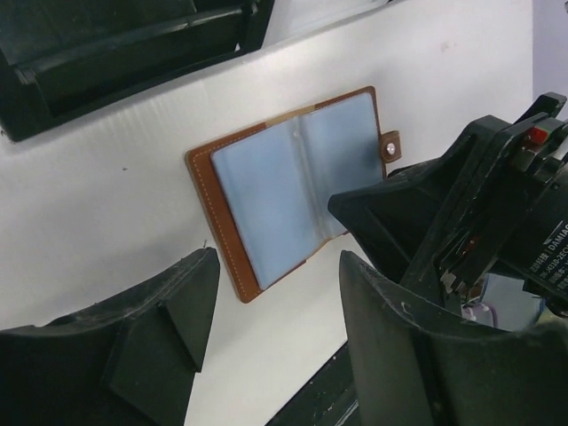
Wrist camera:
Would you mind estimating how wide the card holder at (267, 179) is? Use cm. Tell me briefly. Side to side, the width of the card holder at (267, 179) is about 9.9 cm.
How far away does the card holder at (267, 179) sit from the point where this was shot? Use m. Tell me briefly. The card holder at (267, 179) lies at roughly 0.224 m from the camera.
